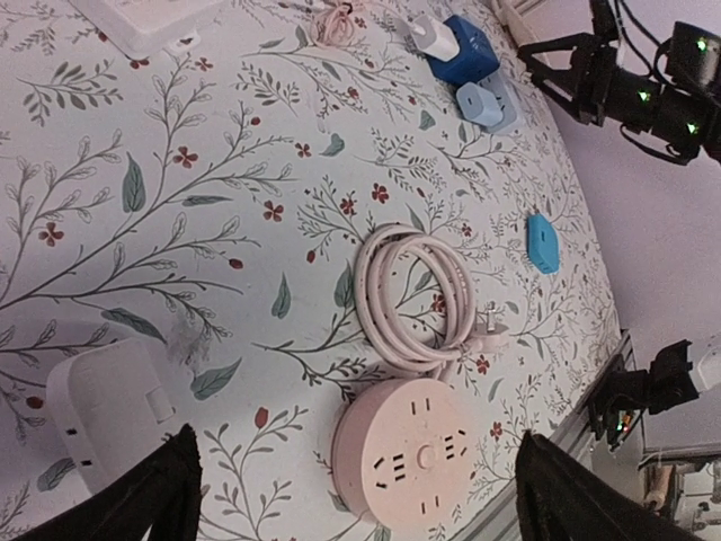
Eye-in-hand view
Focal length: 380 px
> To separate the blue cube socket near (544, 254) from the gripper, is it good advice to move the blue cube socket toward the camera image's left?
no
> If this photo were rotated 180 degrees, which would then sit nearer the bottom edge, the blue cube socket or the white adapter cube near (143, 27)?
the white adapter cube
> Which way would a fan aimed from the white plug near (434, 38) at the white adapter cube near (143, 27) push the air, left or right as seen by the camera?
left
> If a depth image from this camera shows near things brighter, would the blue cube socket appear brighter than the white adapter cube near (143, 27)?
no
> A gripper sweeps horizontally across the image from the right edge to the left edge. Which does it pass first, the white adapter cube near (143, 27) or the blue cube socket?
the blue cube socket
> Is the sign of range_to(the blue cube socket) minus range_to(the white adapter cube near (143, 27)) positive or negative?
positive
